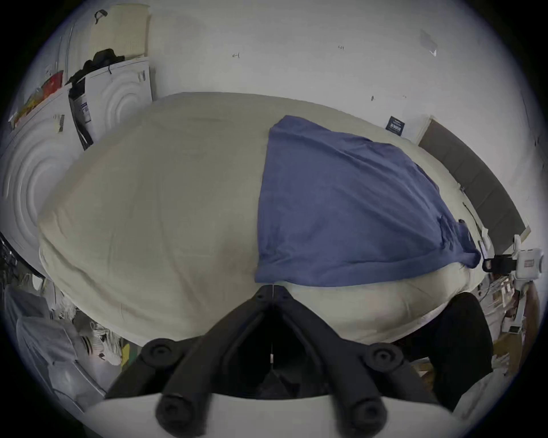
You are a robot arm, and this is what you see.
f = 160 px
**Question:** In this picture, how far from the camera is the spot at pixel (378, 183)? Tell me briefly.
**Answer:** Depth: 328 millimetres.

**Question:** In this picture, how far from the camera is the spot at pixel (383, 284)? Tell me briefly.
**Answer:** Depth: 188 millimetres.

**Question:** In this picture, how far from the camera is the spot at pixel (340, 330)? Tell me briefly.
**Answer:** Depth: 150 millimetres.

**Question:** In this picture, how far from the camera is the spot at pixel (266, 121)? Tell me briefly.
**Answer:** Depth: 447 millimetres.

**Question:** In this picture, how far from the camera is the spot at pixel (284, 79)? Tell me briefly.
**Answer:** Depth: 785 millimetres.

**Question:** In this picture, how far from the camera is the spot at pixel (264, 77)? Tell me briefly.
**Answer:** Depth: 780 millimetres.

**Question:** Distance from the spot at pixel (264, 77) to the spot at pixel (383, 284)? Answer in a sentence.
**Answer:** That's roughly 1192 millimetres.

**Question:** From the camera, how far is the spot at pixel (267, 290)? Tell me briefly.
**Answer:** Roughly 101 millimetres.

